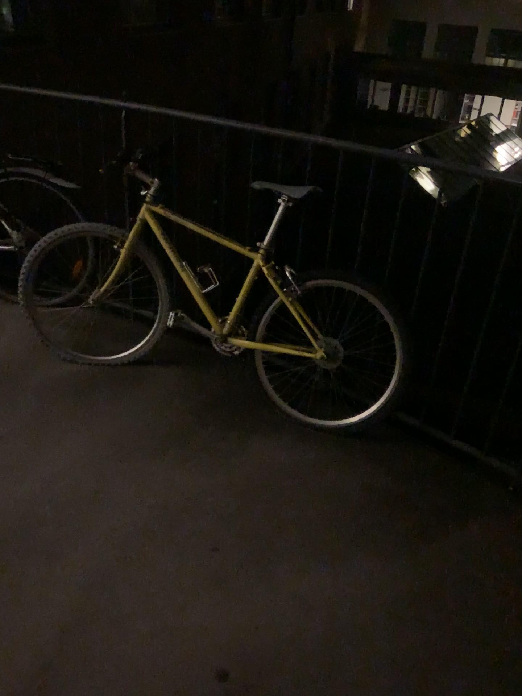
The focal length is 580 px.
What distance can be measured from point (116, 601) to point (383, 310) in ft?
4.24

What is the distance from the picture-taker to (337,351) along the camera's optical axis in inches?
89.2

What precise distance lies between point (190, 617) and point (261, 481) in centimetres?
55

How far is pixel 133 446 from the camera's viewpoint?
2125 millimetres

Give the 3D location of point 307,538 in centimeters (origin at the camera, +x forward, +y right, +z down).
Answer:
(179, 15, 61)

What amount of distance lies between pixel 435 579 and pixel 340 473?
1.59ft

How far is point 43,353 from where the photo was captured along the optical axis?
2627 millimetres

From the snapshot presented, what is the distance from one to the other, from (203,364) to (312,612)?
1262 mm

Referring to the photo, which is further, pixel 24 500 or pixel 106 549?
pixel 24 500

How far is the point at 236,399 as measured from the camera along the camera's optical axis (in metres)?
2.39

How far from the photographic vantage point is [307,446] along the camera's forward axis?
7.14ft

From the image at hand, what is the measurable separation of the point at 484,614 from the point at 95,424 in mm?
1454

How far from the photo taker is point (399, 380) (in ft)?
7.10

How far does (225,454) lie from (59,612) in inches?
30.1

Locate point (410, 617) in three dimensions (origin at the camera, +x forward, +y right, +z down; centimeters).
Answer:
(158, 41, 75)

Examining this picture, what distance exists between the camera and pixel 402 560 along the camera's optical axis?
1.74 m

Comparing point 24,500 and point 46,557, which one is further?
point 24,500

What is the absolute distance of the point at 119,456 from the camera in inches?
81.6

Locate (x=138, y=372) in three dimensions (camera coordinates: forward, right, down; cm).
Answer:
(252, -53, 14)

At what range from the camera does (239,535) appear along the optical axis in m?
1.79
